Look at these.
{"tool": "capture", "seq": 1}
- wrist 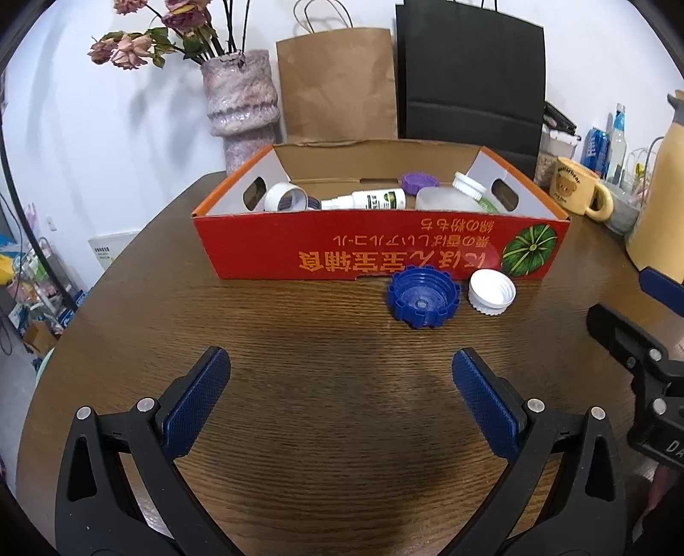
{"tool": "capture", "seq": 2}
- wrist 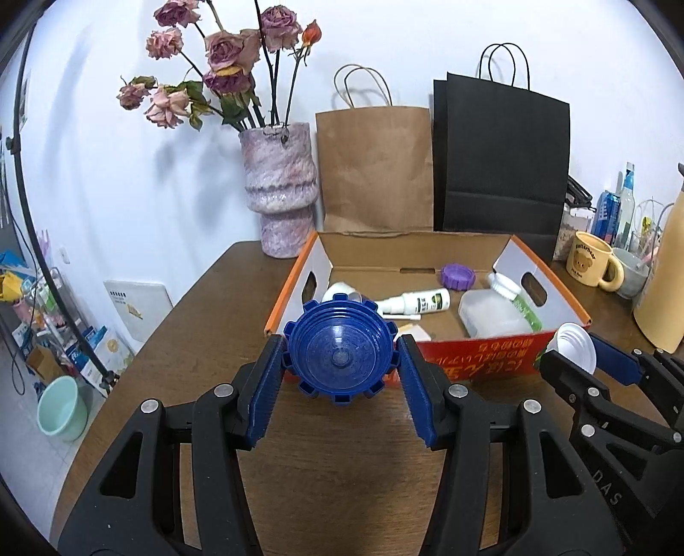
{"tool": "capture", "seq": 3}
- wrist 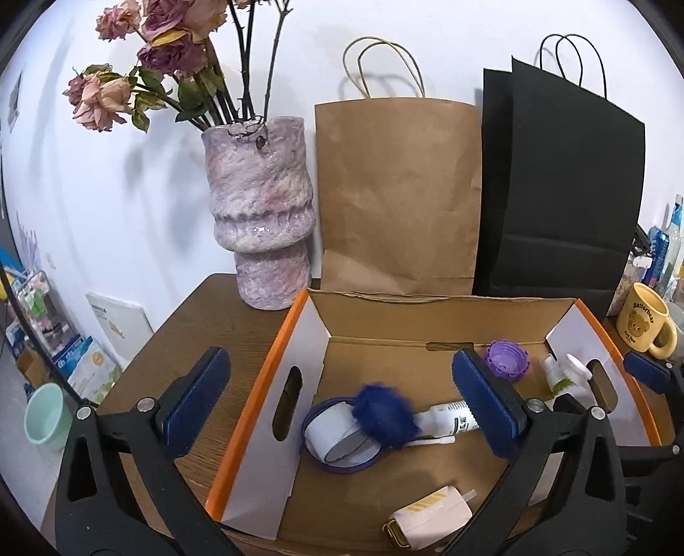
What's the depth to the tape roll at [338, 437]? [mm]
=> 149 millimetres
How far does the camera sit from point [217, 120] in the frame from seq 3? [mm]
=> 221 millimetres
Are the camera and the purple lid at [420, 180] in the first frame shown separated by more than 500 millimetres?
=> no
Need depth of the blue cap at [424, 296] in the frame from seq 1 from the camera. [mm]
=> 193 millimetres
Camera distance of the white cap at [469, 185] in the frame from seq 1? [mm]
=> 245 millimetres
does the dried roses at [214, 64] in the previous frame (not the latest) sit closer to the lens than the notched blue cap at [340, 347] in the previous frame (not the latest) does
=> no
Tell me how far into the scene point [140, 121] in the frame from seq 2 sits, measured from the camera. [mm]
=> 448 millimetres
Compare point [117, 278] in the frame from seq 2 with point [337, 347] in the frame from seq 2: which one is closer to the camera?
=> point [337, 347] in the frame from seq 2
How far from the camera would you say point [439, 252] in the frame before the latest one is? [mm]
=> 390 millimetres
